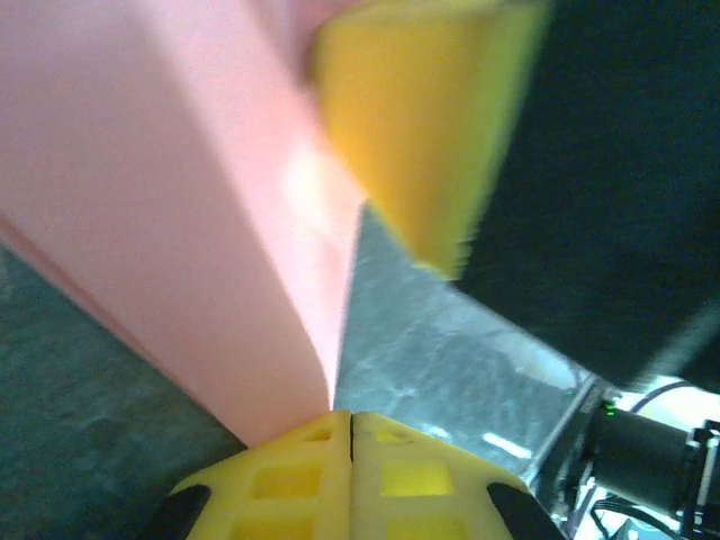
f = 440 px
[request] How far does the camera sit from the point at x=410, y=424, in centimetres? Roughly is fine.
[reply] approx. 13 centimetres
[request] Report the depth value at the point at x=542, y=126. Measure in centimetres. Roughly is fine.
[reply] approx. 4 centimetres
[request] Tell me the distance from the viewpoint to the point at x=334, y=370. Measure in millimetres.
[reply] approx. 93 millimetres
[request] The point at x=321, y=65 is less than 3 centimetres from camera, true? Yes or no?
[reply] no
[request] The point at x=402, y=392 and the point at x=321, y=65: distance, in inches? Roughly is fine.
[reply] approx. 3 inches
